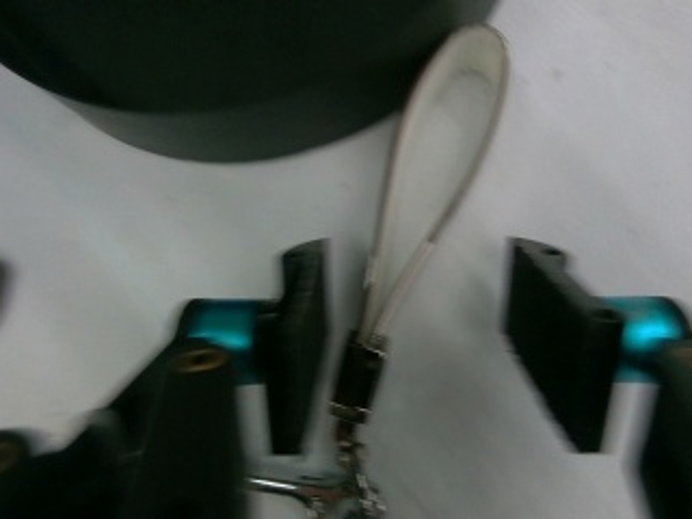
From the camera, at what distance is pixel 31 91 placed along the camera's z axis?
140 millimetres

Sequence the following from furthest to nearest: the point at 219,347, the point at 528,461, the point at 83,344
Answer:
1. the point at 83,344
2. the point at 528,461
3. the point at 219,347

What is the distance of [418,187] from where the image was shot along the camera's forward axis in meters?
0.117

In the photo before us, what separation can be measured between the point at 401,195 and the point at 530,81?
4.5cm

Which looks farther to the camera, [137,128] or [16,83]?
[16,83]

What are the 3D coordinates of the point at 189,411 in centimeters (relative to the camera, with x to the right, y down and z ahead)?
(-1.8, 1.8, 5.6)

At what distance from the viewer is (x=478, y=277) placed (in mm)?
111

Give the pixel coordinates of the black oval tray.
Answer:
(225, 76)

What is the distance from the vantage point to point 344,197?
120 mm

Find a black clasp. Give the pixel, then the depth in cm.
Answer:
(357,375), 10.7 cm

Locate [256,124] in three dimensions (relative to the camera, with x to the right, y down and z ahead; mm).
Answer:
(-19, -29, 101)

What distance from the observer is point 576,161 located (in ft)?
0.369

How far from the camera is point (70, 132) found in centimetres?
13.5

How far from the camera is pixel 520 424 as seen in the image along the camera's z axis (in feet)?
0.343

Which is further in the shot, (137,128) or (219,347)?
(137,128)

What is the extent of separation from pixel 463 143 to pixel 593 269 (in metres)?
0.044

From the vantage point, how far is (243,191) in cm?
12.4

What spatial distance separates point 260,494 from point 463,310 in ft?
0.203

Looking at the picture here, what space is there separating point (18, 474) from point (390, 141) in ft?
0.325
